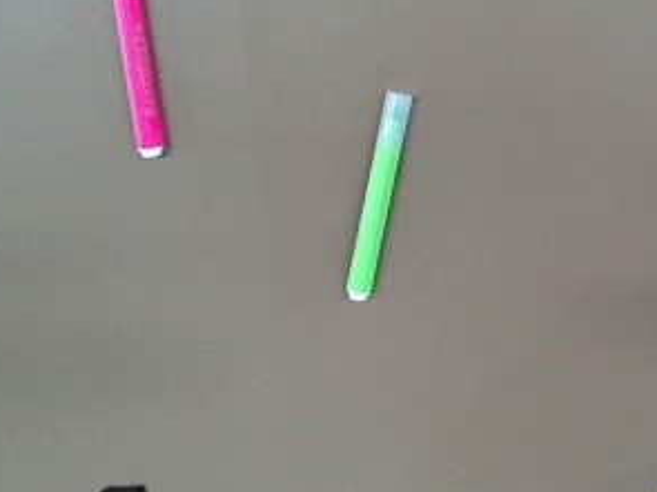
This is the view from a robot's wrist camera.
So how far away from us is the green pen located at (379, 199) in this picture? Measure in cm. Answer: In this image, the depth of the green pen located at (379, 199) is roughly 52.8 cm.
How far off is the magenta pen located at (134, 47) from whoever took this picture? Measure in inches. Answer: The depth of the magenta pen located at (134, 47) is 20.6 in.
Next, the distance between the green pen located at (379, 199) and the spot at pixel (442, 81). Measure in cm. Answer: Measured point to point, the green pen located at (379, 199) and the spot at pixel (442, 81) are 8.1 cm apart.
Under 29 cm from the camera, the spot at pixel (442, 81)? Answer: No.
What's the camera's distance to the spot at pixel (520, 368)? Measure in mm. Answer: The spot at pixel (520, 368) has a depth from the camera of 555 mm.
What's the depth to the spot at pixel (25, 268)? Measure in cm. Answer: The spot at pixel (25, 268) is at a depth of 58.6 cm.
